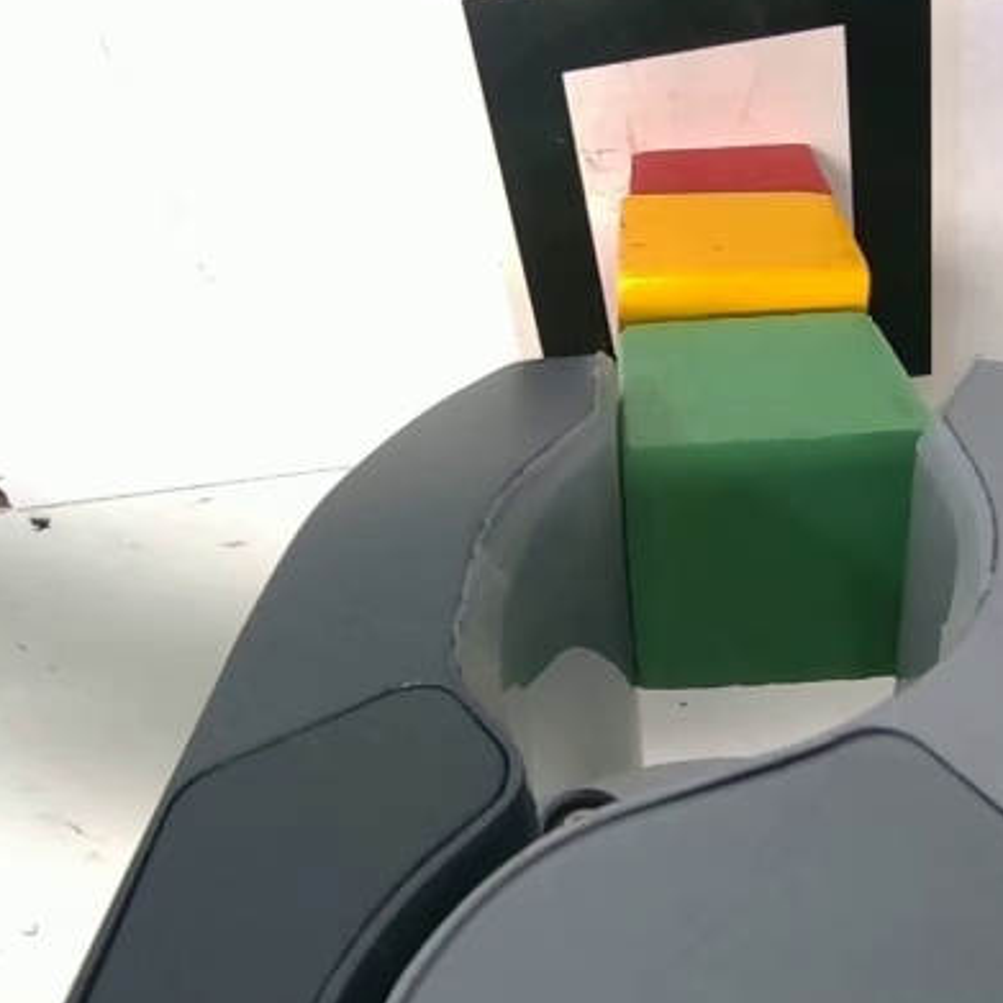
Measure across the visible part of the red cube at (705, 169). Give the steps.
Physical size ≈ 4.1 cm
Endpoints: (632, 169), (822, 169)
Apparent size = 822 - 632 = 190 px
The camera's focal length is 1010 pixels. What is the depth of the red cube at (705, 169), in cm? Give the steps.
Depth = focal length · physical size / apparent size = 1010 · 4.1 / 190 = 21.8 cm
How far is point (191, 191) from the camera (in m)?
0.233
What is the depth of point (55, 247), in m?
0.241
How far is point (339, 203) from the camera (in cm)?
23.4
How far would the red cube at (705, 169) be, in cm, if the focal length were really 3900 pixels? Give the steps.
Depth = focal length · physical size / apparent size = 3900 · 4.1 / 190 = 84.2 cm
